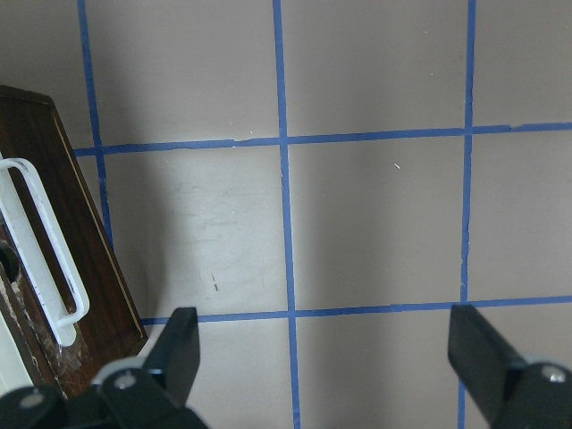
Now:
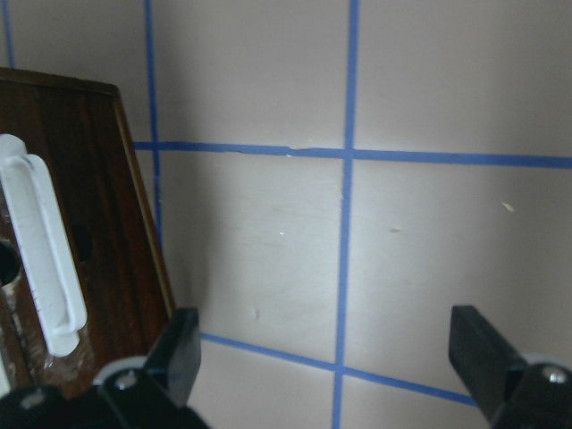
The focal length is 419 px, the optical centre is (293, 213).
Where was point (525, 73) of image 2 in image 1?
[398, 76]
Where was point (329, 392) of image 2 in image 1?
[286, 337]
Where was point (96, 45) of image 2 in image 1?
[19, 56]
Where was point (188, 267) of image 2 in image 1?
[143, 259]
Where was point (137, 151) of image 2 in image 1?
[78, 157]
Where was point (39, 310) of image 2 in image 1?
[43, 305]
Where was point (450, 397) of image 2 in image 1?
[376, 312]
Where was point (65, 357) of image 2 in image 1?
[70, 346]
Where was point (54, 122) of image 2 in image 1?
[13, 131]
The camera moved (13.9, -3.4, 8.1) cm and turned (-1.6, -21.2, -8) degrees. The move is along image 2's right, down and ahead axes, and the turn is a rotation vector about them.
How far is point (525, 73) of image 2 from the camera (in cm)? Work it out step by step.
In image 1: (398, 76)
Lens distortion: small
Corrected for the turn = (398, 76) rotated by (1.6, 21.2, 8) degrees = (616, 66)
Parallax in x = 616 - 525 = 91 px
Pixels from centre = 616 - 293 = 323 px
Depth = (focal length * move right - pixels from centre * move ahead) / parallax = (419 * 13.9 - 323 * 8.1) / 91 = (5824.1 - 2616.3) / 91 = 3207.8 / 91 = 35.3 cm
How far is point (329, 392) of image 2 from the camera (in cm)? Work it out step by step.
In image 1: (286, 337)
Lens distortion: small
Corrected for the turn = (286, 337) rotated by (1.6, 21.2, 8) degrees = (428, 340)
Parallax in x = 428 - 329 = 99 px
Pixels from centre = 428 - 293 = 135 px
Depth = (focal length * move right - pixels from centre * move ahead) / parallax = (419 * 13.9 - 135 * 8.1) / 99 = (5824.1 - 1093.5) / 99 = 4730.6 / 99 = 47.8 cm
